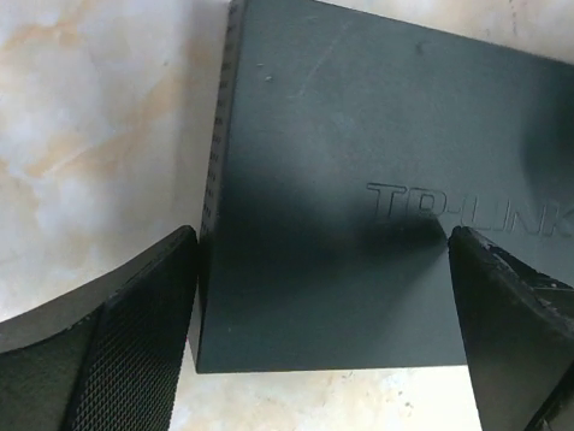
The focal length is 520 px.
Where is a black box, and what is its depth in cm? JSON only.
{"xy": [404, 130], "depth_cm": 14.5}
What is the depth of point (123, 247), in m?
0.148
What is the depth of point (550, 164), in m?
0.164
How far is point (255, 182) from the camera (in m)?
0.132
